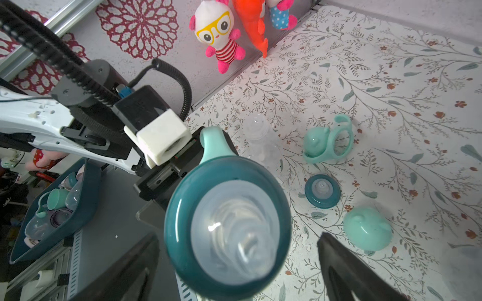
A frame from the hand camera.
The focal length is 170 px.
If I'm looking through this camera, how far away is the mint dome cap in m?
0.273
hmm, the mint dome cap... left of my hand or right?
right
